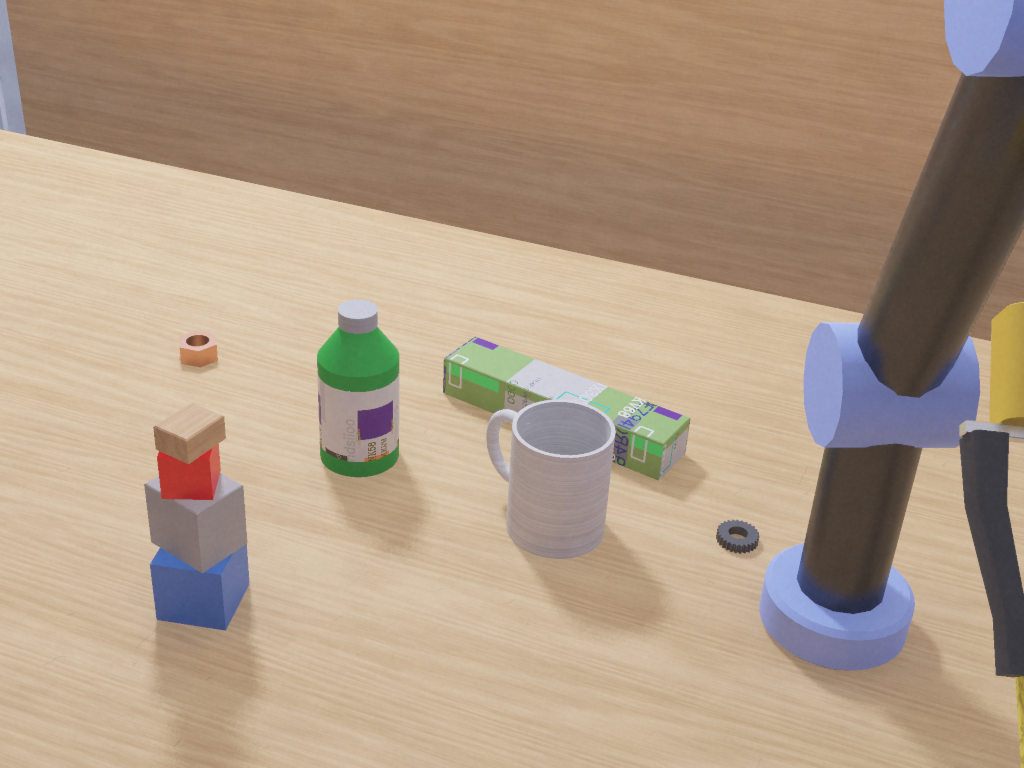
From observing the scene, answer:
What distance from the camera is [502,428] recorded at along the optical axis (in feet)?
3.659

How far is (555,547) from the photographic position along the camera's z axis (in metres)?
0.969

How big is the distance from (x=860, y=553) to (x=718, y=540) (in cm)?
15.6

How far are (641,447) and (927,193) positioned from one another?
0.410 meters

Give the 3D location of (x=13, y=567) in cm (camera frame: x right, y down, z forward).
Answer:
(-35.2, 13.0, 93.7)

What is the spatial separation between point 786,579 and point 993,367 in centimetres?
33.2

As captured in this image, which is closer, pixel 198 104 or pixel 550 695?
pixel 550 695

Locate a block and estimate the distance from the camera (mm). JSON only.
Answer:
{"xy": [189, 433], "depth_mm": 824}

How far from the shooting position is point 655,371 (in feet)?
3.956

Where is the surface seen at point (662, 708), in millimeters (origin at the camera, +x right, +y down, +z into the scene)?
(97, 209, 853)

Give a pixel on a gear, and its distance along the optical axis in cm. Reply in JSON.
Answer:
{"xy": [735, 542], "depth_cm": 98.9}

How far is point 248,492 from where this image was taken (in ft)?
3.357

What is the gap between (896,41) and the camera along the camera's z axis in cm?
136.9

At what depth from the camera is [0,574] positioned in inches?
36.60

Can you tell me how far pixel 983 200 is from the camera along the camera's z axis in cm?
66.8

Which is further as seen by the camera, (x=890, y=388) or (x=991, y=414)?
(x=890, y=388)

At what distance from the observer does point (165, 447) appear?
32.78 inches

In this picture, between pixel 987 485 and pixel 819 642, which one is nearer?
pixel 987 485

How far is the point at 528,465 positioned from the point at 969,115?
410 millimetres
